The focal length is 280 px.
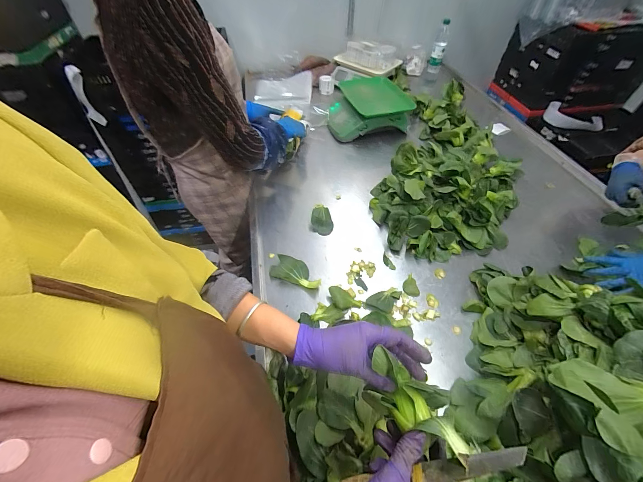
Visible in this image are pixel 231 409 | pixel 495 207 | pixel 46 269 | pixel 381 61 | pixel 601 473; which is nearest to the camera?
pixel 46 269

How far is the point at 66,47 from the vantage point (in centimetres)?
102.7

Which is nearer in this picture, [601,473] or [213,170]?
[601,473]

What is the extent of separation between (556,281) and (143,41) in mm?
829

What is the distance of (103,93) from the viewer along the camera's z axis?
102.0 centimetres

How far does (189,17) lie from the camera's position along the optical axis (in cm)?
45.5

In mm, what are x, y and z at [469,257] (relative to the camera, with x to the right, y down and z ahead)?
(384, 42, 719)

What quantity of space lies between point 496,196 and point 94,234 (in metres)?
0.895

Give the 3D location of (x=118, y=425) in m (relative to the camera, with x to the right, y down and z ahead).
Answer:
(-0.121, 0.110, 0.166)

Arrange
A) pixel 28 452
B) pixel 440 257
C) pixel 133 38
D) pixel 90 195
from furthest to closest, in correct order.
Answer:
pixel 440 257, pixel 133 38, pixel 90 195, pixel 28 452

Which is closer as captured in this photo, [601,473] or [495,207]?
[601,473]

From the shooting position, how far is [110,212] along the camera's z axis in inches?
8.39

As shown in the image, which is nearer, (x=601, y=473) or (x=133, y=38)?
(x=601, y=473)

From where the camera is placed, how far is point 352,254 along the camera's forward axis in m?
0.719

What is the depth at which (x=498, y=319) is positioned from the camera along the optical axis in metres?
0.569

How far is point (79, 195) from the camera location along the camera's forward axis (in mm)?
195

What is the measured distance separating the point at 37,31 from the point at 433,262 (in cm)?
152.2

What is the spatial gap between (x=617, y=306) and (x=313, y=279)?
1.731 ft

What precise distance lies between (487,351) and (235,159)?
66.6cm

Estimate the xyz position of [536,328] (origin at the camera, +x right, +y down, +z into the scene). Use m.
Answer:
(0.393, 0.160, 0.507)

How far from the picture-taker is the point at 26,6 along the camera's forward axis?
92.8 cm

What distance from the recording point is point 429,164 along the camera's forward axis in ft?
2.801

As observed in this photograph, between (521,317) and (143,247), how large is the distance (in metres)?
0.627
